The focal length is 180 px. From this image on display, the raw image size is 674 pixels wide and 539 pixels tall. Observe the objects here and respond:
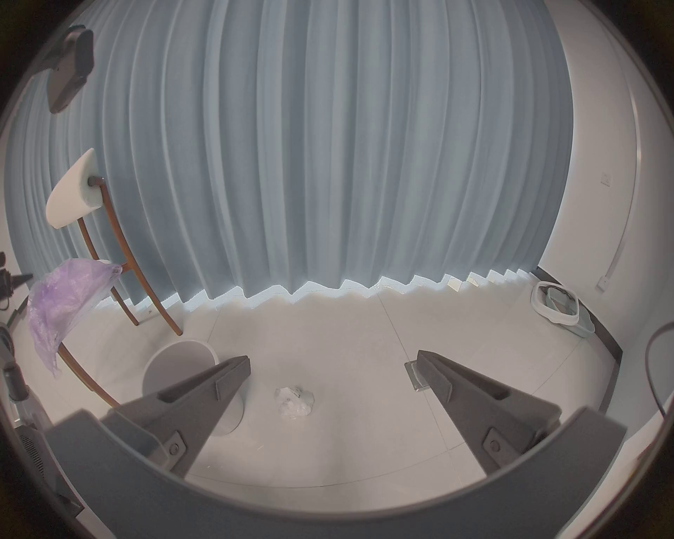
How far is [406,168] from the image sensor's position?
650 mm

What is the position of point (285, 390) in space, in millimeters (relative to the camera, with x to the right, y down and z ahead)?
(-139, 331, 438)

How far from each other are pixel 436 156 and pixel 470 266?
2.097 feet

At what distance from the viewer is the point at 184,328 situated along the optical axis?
68.1 centimetres

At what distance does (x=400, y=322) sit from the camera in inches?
29.91

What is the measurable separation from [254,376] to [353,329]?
1.383 feet

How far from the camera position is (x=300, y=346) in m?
0.66

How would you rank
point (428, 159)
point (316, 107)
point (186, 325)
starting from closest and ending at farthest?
point (316, 107)
point (428, 159)
point (186, 325)

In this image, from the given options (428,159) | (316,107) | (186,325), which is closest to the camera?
(316,107)

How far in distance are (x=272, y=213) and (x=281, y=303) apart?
1.398 feet

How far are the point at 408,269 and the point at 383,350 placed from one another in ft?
1.46

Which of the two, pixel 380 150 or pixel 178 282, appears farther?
pixel 178 282

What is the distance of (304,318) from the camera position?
0.78m

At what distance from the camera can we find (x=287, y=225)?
0.68 m

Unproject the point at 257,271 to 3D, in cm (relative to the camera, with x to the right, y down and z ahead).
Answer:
(-36.7, 0.1, 82.1)

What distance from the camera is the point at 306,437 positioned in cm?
39.7

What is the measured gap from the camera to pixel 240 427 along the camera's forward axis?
1.303ft

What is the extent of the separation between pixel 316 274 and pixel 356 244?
252 millimetres

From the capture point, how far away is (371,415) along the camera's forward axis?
0.45 m

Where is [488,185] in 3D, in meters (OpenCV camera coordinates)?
(0.725, -0.407, 0.657)

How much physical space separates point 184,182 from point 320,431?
0.97 meters

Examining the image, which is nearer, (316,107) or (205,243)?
(316,107)

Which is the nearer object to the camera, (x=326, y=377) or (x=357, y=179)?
(x=326, y=377)
